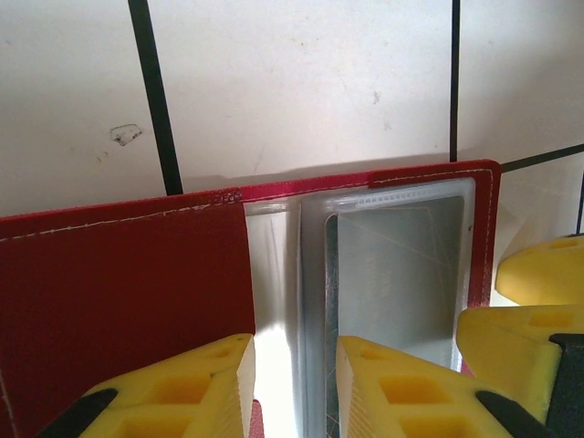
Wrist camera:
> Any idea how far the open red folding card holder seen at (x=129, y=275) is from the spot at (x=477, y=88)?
My estimate is 13.1 centimeters.
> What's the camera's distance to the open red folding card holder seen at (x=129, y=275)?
The camera is 7.2 centimeters from the open red folding card holder seen at (x=129, y=275).
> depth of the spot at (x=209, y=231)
Its depth is about 8.1 centimeters.
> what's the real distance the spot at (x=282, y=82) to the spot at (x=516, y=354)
The distance is about 9.6 centimeters.
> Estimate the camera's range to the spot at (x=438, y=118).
About 12.5 centimeters.
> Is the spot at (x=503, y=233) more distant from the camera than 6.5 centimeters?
yes
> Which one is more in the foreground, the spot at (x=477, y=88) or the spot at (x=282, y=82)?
Pretty sure it's the spot at (x=282, y=82).
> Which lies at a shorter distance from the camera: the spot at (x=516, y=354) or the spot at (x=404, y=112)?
The spot at (x=516, y=354) is closer.
